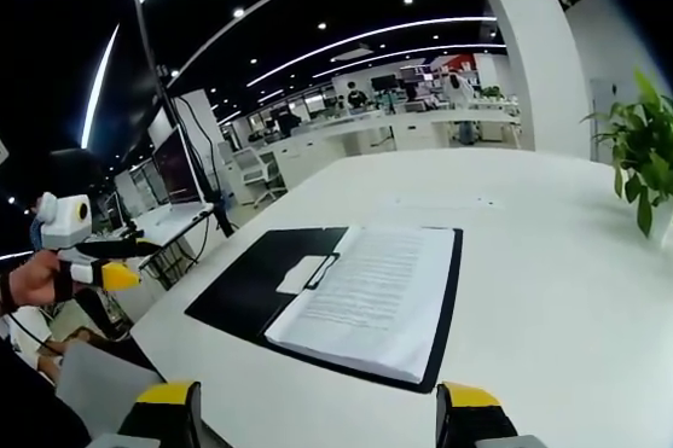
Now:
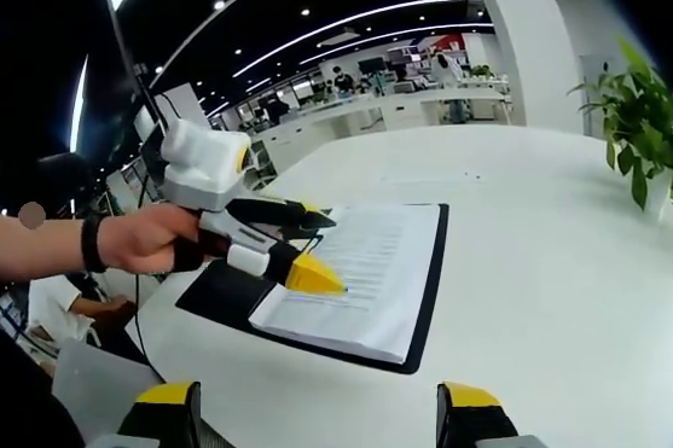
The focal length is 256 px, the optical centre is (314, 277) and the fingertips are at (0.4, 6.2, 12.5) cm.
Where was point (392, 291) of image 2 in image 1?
[410, 312]
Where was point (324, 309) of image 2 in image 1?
[342, 328]
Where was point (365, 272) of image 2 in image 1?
[382, 293]
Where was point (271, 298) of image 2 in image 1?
[287, 314]
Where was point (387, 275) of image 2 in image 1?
[404, 297]
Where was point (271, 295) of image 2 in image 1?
[287, 310]
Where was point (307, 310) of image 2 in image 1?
[324, 328]
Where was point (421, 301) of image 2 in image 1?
[437, 322]
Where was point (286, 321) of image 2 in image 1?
[303, 338]
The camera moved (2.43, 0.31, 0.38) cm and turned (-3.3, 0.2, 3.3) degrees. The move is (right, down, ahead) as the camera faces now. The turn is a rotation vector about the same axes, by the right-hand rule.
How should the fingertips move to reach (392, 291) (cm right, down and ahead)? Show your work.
Same point in image 1: (410, 312)
Lens distortion: too large to triangulate
Estimated depth ≈ 29.1 cm
Right of the camera ≈ 9.2 cm
Down from the camera ≈ 1.7 cm
From the fingertips = (right, down, depth) − fingertips = (9.2, 1.7, 29.1) − (0.4, 6.2, 12.5) = (8.8, -4.5, 16.6) cm
Is that point where the fingertips would close? no
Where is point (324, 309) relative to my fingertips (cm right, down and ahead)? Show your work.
Same point in image 1: (342, 328)
Lens distortion: small
Corrected for the turn = (342, 328) rotated by (3.3, -0.2, -3.3) degrees = (343, 311)
Disparity in x = 343 − 324 = 19 px
Pixels from centre = 343 − 314 = 29 px
Depth = (focal length × move right − pixels from centre × move ahead) / disparity = (256 × 2.43 − 29 × 0.38) / 19 = (622.08 − 11.02) / 19 = 611.06 / 19 = 32.2 cm
Right of the camera = (x − centre x) × depth / focal length = (324 − 314) × 32.2 / 256 = 1.3 cm
Down from the camera = (y − centre y) × depth / focal length = (309 − 277) × 32.2 / 256 = 4.0 cm
From the fingertips = (right, down, depth) − fingertips = (1.3, 4.0, 32.2) − (0.4, 6.2, 12.5) = (0.9, -2.2, 19.7) cm
Is that point where the fingertips would close? no
